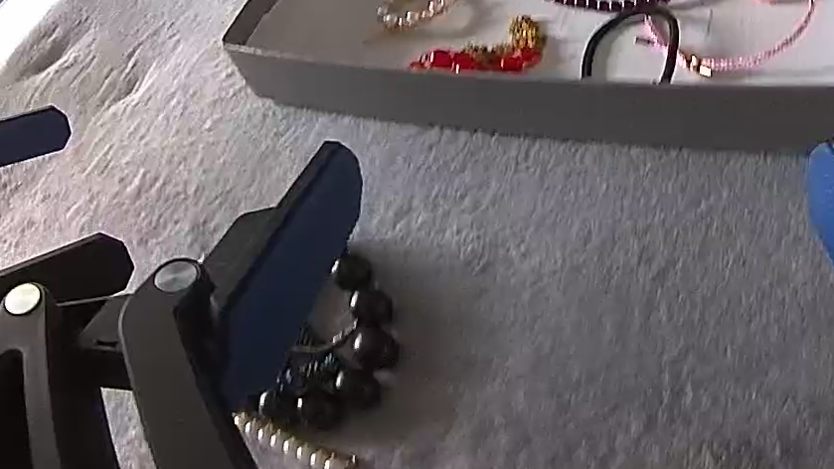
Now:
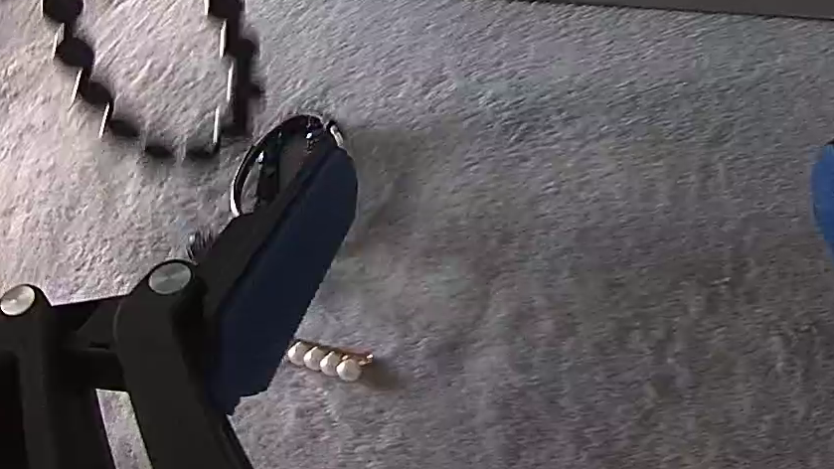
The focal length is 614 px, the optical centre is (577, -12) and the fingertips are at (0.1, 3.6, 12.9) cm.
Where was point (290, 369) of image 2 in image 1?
[284, 464]
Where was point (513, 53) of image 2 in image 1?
[476, 186]
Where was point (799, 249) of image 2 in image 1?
[732, 379]
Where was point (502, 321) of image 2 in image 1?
[466, 435]
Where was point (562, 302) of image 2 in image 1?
[517, 420]
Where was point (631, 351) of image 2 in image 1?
[578, 463]
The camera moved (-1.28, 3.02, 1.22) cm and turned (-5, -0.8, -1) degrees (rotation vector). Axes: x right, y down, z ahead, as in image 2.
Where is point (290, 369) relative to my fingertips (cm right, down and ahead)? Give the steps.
Match in image 1: (284, 464)
Lens distortion: too large to triangulate
Estimated depth ≈ 12.8 cm
Right of the camera ≈ -7.7 cm
Down from the camera ≈ 10.3 cm
Offset = (right, down, depth) − fingertips = (-7.7, 10.3, 12.8) − (0.1, 3.6, 12.9) = (-7.8, 6.7, -0.1) cm
Would the fingertips close on that exact spot? no
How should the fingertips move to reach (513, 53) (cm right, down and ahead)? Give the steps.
Match in image 1: (476, 186)
Lens distortion: too large to triangulate
Estimated depth ≈ 20.3 cm
Right of the camera = (x − centre x) × depth / focal length = (513 − 577) × 20.3 / 614 = -2.1 cm
Down from the camera = (y − centre y) × depth / focal length = (53 − (-12)) × 20.3 / 614 = 2.1 cm
Offset = (right, down, depth) − fingertips = (-2.1, 2.1, 20.3) − (0.1, 3.6, 12.9) = (-2.2, -1.5, 7.4) cm
Would the fingertips close on that exact spot? no
